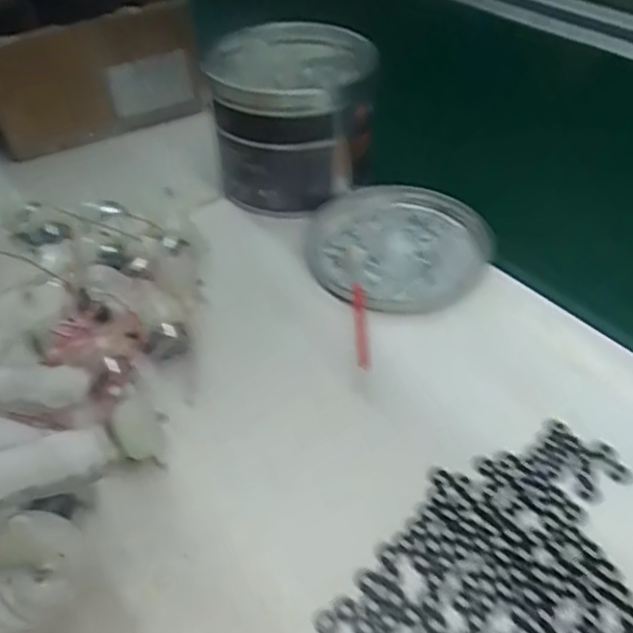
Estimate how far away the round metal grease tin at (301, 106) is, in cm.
49.7
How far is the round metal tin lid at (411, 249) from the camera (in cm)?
45.7
